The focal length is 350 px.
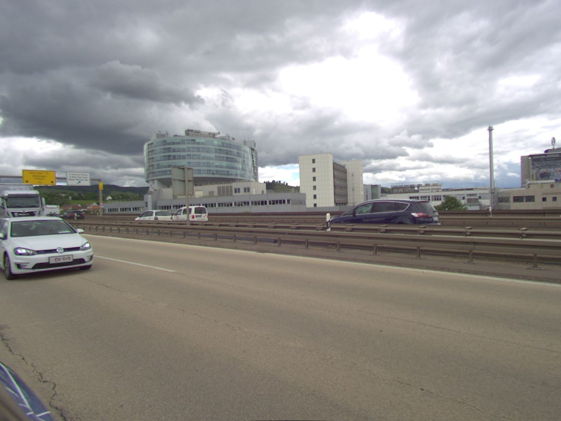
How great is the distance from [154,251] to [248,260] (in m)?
4.85

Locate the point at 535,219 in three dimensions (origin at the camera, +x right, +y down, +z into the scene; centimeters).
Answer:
(1424, 51, 1904)

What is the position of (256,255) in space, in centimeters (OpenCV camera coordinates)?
(-76, 141, 1144)

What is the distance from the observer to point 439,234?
34.7ft

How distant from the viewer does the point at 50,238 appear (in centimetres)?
991

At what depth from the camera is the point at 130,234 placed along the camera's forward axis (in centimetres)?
2127

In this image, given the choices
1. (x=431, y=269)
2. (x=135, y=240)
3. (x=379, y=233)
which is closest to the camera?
(x=431, y=269)

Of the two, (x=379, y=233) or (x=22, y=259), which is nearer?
(x=22, y=259)

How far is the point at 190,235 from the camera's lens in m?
18.3

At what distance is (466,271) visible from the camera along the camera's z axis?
7763 millimetres

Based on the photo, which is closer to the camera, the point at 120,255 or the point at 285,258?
the point at 285,258

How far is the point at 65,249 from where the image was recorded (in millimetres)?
9965

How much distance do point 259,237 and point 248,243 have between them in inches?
27.4

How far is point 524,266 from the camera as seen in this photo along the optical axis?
763 centimetres

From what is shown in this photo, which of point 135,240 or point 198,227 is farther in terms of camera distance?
point 135,240

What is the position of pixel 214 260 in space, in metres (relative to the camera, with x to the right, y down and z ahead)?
(-1.94, 1.42, 10.43)

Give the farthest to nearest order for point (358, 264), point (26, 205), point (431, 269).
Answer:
point (26, 205)
point (358, 264)
point (431, 269)

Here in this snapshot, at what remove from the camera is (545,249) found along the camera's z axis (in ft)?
23.6

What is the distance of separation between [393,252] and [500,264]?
2.94 meters

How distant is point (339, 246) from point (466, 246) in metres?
4.45

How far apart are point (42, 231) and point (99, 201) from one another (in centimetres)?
6254

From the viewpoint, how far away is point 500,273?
7.32 meters

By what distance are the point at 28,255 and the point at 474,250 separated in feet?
38.4
